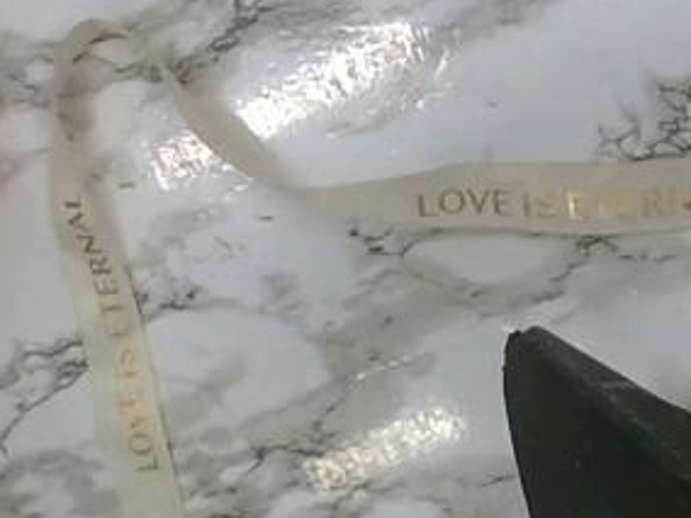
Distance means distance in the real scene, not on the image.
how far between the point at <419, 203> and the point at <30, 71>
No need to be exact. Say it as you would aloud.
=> fifteen centimetres
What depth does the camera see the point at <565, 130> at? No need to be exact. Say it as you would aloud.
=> thirty-four centimetres
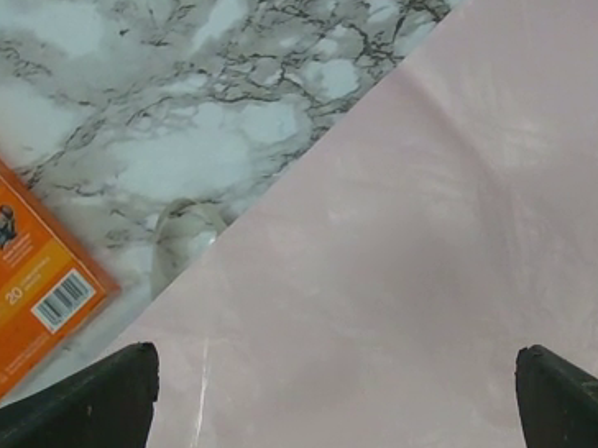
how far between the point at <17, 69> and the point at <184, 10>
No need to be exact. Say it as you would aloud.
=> ten centimetres
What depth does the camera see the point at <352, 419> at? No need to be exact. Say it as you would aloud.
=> thirty-six centimetres
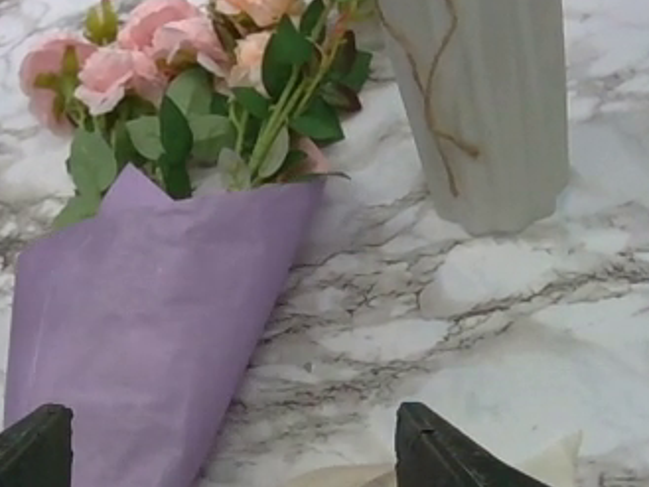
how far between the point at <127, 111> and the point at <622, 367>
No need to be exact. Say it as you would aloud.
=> thirty-seven centimetres
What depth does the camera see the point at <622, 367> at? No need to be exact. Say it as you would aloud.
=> forty-one centimetres
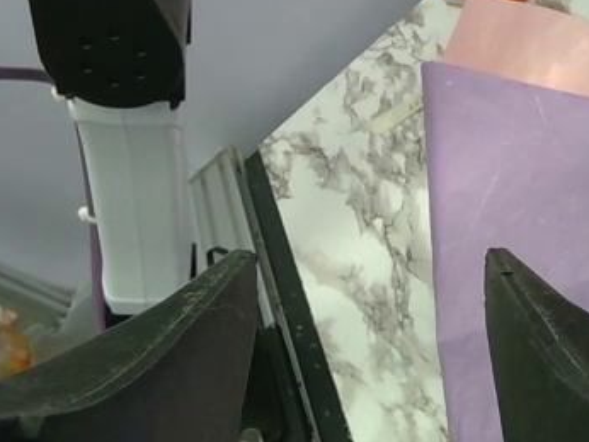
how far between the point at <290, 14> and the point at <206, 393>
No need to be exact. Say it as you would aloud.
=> sixty-five centimetres
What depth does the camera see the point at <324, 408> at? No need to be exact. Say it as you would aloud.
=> fifty-two centimetres
